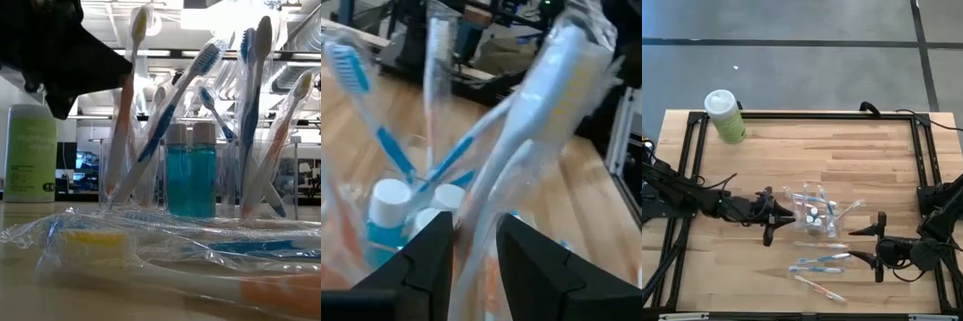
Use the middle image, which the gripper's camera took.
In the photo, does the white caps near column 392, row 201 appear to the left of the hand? yes
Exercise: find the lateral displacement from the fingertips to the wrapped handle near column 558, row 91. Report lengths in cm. 3.0 centimetres right
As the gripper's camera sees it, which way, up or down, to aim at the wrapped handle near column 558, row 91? up
